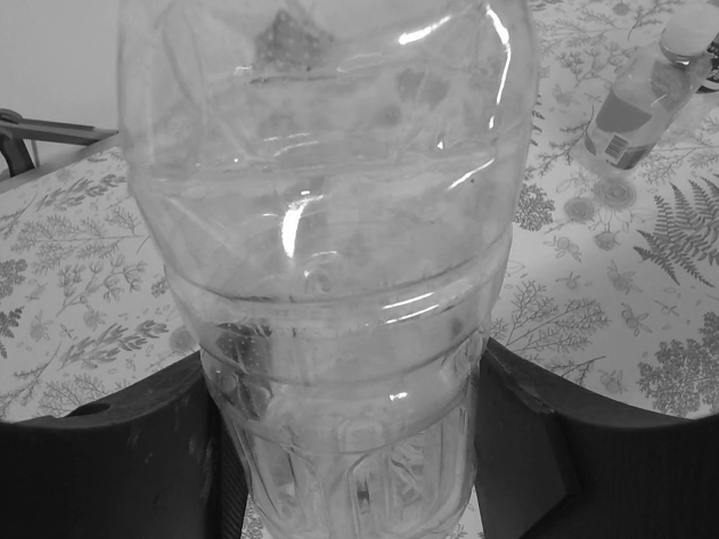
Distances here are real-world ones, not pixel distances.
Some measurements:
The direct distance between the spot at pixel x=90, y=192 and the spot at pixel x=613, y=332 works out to 57.3 cm.
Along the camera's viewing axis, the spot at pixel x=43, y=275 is 47.8 cm out.
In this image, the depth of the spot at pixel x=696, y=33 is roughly 32.3 cm.
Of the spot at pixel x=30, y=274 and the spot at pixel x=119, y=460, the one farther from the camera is the spot at pixel x=30, y=274.
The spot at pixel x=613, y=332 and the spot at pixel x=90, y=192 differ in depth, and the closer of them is the spot at pixel x=613, y=332.
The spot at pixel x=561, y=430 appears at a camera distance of 6.4 cm.
